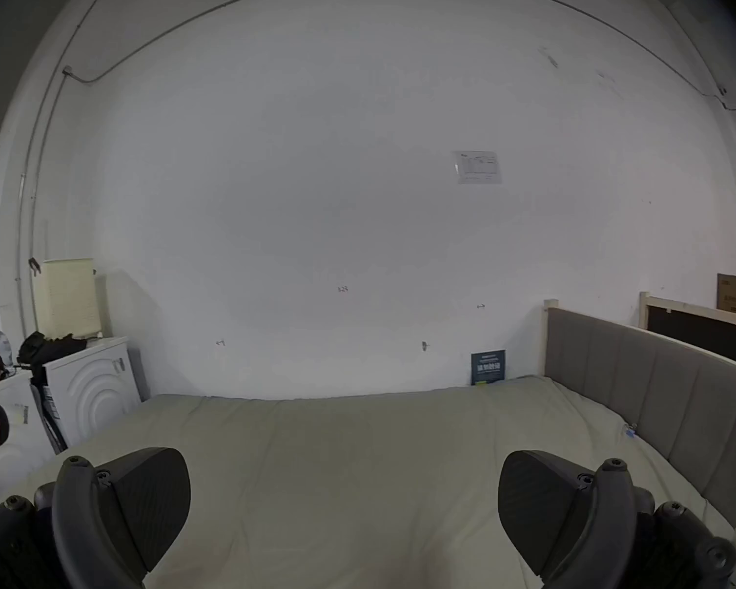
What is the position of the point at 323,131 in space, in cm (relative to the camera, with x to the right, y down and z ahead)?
(-19.0, -76.8, 115.2)

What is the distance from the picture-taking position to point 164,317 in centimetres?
122.5

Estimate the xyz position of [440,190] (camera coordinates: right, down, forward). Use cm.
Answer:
(32.6, -46.1, 115.9)

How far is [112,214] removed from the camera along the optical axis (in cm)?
118.9

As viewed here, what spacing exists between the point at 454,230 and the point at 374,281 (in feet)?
1.364

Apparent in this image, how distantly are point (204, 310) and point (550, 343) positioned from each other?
163.7cm

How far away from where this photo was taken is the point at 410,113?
1131 millimetres

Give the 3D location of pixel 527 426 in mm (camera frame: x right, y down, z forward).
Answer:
(513, 398, 716)

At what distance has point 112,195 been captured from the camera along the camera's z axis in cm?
117.9

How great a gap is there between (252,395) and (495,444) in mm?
1109

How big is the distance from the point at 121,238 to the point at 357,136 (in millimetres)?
1463

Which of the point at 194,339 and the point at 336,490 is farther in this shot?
the point at 194,339

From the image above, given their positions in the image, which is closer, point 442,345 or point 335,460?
point 335,460

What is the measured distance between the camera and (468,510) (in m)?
0.450

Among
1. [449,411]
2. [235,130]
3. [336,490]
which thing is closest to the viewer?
[336,490]

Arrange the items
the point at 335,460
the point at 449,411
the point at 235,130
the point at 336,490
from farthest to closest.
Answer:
the point at 235,130, the point at 449,411, the point at 335,460, the point at 336,490

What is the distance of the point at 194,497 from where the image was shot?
1.567 feet

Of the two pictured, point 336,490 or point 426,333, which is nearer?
point 336,490

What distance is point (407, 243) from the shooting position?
1.180 metres

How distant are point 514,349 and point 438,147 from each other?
992mm

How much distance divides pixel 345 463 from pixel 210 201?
1282mm

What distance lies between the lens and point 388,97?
112.8 centimetres

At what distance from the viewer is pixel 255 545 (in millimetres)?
368
